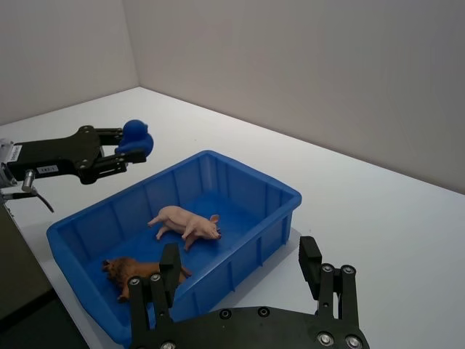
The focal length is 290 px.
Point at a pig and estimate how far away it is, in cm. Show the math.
Location: (194, 227)
Opposite edges: (149, 221), (220, 236)
Span in the image = √((220 - 149)² + (236 - 221)²) = 73 px
Actual span ≈ 9.8 cm
Depth = focal length × actual span / span in the image = 290 × 9.8 / 73 = 38.9 cm
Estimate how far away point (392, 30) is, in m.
0.41
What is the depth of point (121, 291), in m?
0.32
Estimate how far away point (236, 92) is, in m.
0.69
